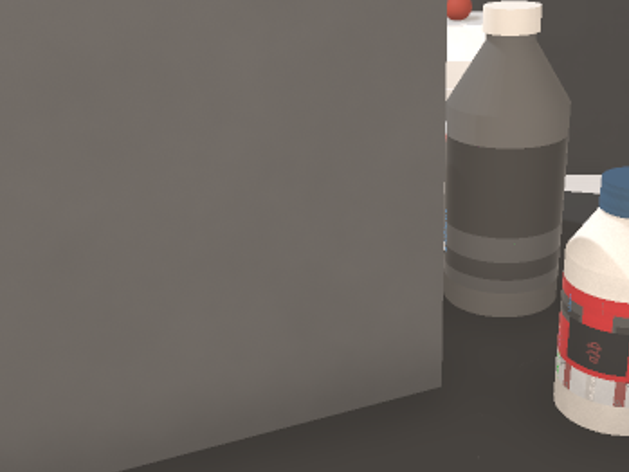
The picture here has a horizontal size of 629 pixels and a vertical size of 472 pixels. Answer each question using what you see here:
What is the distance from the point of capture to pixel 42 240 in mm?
325

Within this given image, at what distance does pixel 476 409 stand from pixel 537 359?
58mm

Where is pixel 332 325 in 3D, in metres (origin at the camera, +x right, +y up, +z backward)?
(0.008, -0.040, -0.384)

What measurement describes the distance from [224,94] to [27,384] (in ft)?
0.455

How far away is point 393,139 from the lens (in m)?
0.362

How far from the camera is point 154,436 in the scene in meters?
0.372

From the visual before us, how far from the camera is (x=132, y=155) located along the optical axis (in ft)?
1.068

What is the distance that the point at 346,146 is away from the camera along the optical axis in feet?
1.165

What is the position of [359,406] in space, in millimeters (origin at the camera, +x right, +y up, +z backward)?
(22, -81, -405)

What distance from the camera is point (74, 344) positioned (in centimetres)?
34.4

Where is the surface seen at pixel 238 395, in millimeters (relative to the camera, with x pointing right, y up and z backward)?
(-33, -71, -379)

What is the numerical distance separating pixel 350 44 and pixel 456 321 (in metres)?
0.197

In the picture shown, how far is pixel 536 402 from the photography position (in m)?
0.402

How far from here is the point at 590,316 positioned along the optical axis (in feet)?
1.186

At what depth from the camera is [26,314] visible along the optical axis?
332 millimetres

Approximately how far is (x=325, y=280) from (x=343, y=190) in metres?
0.041
